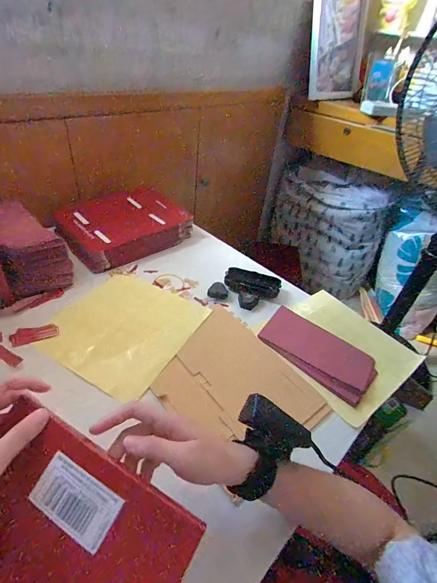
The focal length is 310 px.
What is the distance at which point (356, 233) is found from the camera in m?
1.327

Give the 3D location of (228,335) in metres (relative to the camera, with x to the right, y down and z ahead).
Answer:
(0.017, 0.074, 0.530)

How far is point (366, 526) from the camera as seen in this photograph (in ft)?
1.037

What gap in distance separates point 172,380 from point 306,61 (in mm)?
1231

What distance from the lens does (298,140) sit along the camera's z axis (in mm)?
1323

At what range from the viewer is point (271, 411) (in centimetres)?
32.4

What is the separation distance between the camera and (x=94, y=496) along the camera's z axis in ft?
0.805

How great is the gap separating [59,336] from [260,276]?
384mm

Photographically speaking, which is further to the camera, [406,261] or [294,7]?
[406,261]

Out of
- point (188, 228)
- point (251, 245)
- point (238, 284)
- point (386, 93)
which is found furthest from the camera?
point (251, 245)

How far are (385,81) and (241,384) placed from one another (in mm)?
1408

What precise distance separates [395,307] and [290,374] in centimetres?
106.4

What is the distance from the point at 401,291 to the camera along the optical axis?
1277 millimetres

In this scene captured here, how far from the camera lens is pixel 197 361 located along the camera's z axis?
1.576 ft

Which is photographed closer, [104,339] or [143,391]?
[143,391]

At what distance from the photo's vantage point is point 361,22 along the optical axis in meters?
1.278

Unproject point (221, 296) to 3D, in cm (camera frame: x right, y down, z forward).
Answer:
(0.6, 1.1, 60.0)

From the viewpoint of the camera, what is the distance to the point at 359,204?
4.079 ft

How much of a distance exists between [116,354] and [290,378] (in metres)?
0.270

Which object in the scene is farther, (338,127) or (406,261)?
(406,261)

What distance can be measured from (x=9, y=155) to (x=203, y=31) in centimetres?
58.7

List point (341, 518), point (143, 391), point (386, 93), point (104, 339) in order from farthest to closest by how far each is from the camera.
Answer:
point (386, 93) → point (104, 339) → point (143, 391) → point (341, 518)

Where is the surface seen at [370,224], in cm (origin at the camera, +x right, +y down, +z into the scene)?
(62.9, -27.8, 128.7)
